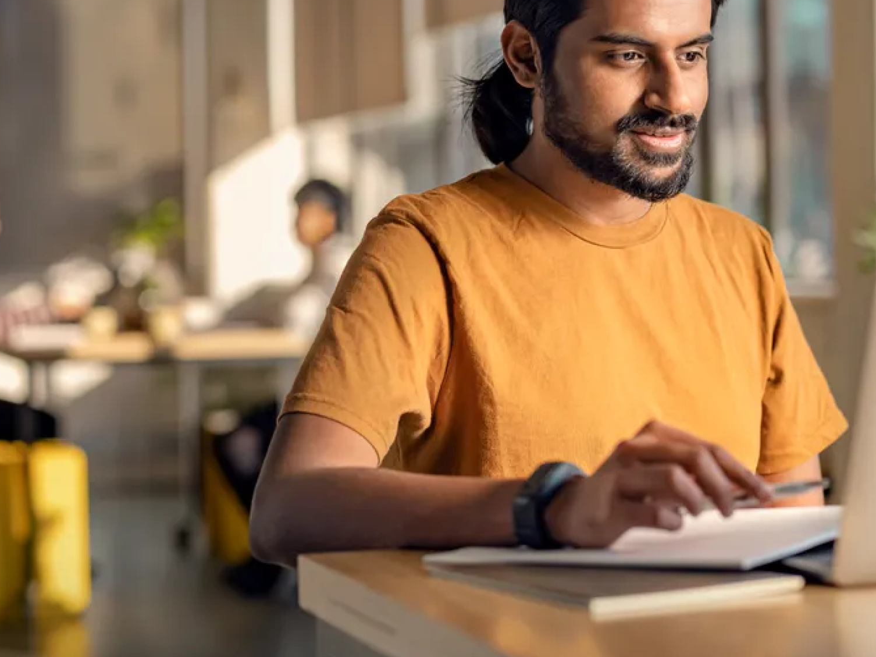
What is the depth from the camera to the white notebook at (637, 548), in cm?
133.9
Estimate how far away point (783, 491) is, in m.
1.324
